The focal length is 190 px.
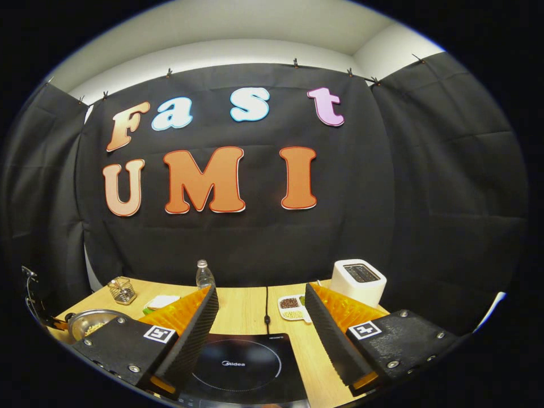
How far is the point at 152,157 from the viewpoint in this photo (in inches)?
26.45

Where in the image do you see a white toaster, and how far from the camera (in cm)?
(359, 280), 40.7 cm

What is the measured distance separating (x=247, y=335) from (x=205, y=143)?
31.84 inches

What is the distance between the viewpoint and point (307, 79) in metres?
0.758

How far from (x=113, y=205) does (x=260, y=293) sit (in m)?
0.830

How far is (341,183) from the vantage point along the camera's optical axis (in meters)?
0.770

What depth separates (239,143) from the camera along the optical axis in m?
0.717

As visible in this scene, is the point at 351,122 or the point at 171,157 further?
the point at 351,122

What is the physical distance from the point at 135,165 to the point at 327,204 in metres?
0.905

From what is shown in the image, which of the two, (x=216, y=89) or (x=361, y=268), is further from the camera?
(x=216, y=89)

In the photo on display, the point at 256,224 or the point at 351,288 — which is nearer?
the point at 351,288

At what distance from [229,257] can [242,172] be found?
0.408 meters

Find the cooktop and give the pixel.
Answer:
(240, 365)

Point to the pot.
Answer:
(90, 323)

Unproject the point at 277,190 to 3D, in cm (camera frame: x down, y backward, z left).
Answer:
(-6.4, -74.0, -2.5)

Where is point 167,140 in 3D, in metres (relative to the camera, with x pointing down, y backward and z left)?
(-0.330, -0.678, 0.465)

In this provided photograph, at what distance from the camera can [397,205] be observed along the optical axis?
0.794m

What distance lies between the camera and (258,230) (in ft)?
2.419

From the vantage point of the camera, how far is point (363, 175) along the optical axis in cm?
78.1

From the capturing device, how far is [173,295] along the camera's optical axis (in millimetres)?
573
